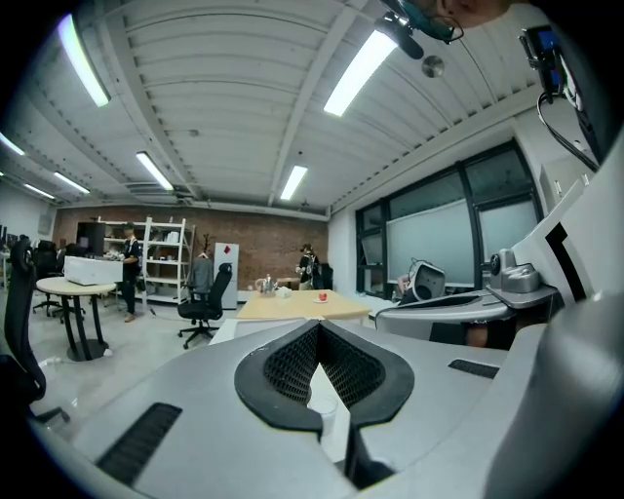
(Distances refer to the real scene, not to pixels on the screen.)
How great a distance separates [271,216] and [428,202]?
3.722 metres

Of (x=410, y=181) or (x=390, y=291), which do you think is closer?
(x=410, y=181)

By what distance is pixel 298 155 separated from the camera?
2.191m

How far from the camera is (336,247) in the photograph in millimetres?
4114

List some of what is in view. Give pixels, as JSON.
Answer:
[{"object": "cup", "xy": [321, 408]}]

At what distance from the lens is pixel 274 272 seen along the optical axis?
391.8 cm

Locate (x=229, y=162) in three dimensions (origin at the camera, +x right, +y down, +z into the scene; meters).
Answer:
(-1.554, -1.542, 2.220)

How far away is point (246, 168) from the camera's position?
96.22 inches

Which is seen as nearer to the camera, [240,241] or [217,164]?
[217,164]

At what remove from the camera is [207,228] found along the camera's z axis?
3.318 metres

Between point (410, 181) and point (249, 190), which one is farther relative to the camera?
point (249, 190)

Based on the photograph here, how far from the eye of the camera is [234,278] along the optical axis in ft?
9.916

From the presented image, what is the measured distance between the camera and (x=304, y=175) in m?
2.809

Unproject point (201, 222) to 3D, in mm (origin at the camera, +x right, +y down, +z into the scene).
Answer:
(-2986, -653, 3260)

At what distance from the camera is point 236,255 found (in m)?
3.071

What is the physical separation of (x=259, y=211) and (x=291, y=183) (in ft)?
5.344

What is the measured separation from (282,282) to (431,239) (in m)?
3.339

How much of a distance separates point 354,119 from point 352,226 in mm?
2535
